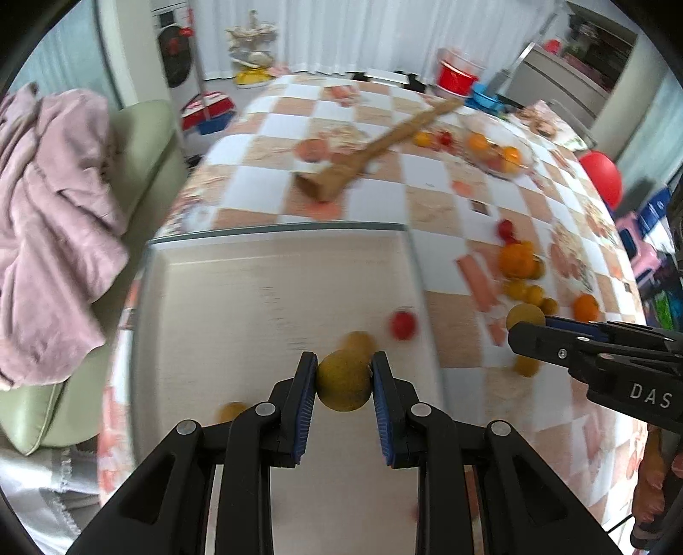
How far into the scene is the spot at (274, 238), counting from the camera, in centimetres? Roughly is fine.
Roughly 20 centimetres.
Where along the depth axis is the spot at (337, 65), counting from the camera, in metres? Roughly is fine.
Roughly 1.59 metres.
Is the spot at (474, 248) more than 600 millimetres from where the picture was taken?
No.
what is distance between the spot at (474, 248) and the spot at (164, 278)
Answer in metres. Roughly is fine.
Roughly 0.30 metres.
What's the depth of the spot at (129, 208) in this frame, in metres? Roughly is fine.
Roughly 0.45 metres.
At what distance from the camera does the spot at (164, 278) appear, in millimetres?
Roughly 191 millimetres.
